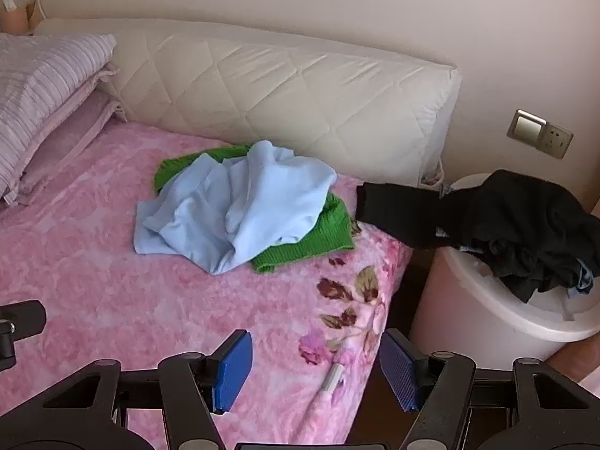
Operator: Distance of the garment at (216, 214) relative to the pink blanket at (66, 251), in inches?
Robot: approximately 13.3 in
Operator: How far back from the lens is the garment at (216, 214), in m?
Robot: approximately 0.709 m
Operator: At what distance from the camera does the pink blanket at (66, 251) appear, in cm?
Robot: approximately 70.2 cm
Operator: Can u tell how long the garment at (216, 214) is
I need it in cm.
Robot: approximately 40.7 cm
